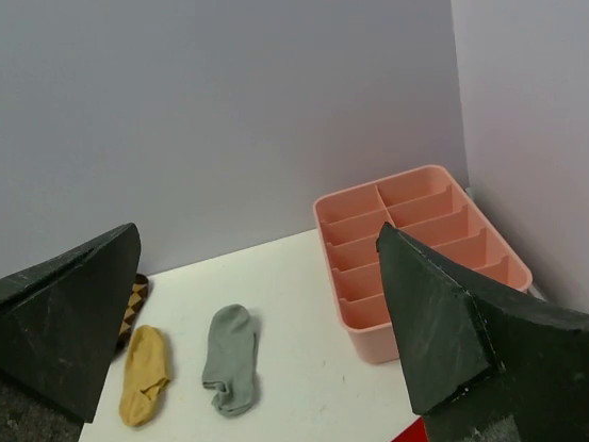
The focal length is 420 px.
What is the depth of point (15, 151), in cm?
70.7
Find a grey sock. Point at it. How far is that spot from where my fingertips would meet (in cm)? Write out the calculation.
Where the fingertips would meet: pixel (256, 236), depth ≈ 14.9 cm
Grey sock: pixel (228, 373), depth ≈ 60.3 cm
Ahead = object depth - fingertip depth = 60.3 - 14.9 = 45.4 cm
Right of the fingertips ≈ -5.7 cm
Down from the fingertips ≈ 25.5 cm
Distance = √(ahead² + right² + down²) = √(45.4² + (-5.7)² + 25.5²) = 52.4 cm
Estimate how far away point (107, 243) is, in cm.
12.3
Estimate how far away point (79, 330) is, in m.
0.105
